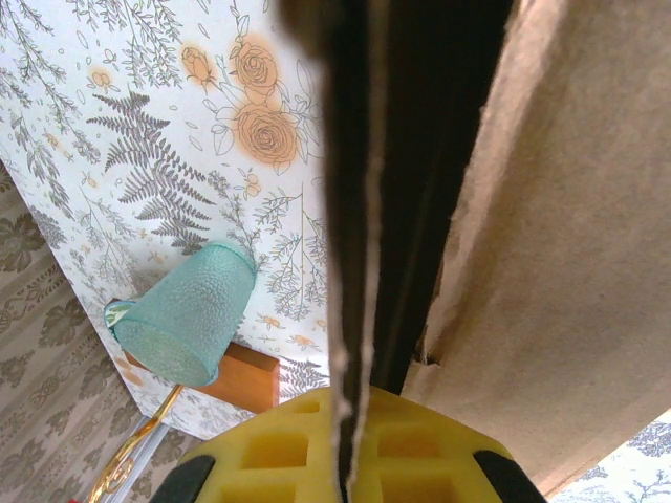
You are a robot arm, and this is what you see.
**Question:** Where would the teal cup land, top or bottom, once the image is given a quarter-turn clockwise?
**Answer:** top

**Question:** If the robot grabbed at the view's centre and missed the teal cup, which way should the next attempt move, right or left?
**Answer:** left

